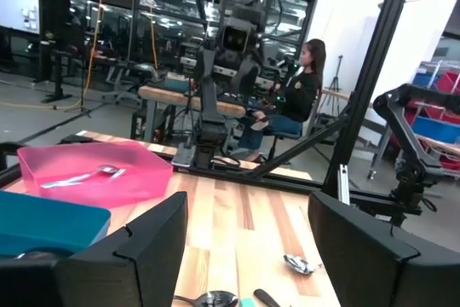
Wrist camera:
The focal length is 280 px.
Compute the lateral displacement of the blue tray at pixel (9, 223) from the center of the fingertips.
For the blue tray at pixel (9, 223): 0.325 m to the left.
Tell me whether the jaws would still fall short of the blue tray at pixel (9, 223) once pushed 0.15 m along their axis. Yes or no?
yes
